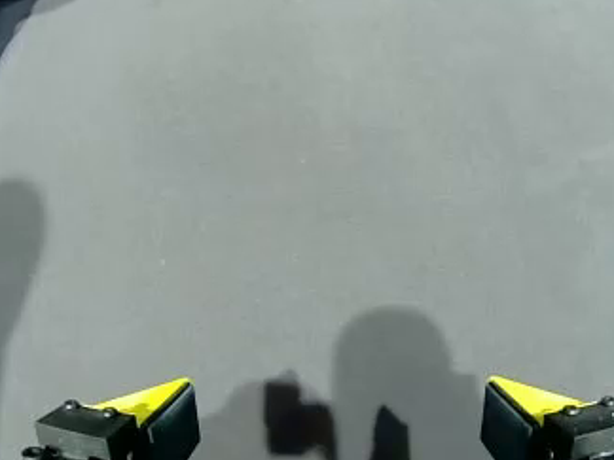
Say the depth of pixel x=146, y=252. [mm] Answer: 266
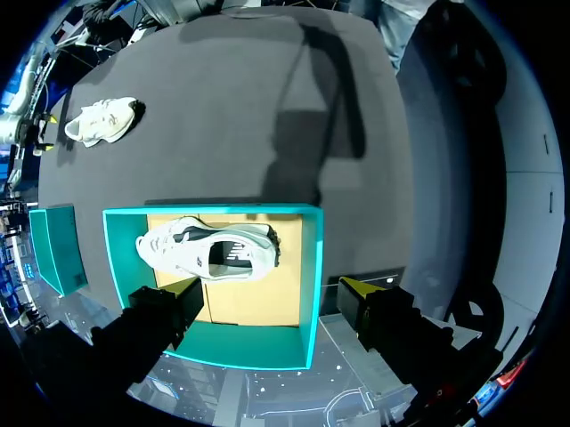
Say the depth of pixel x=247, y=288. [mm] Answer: 381
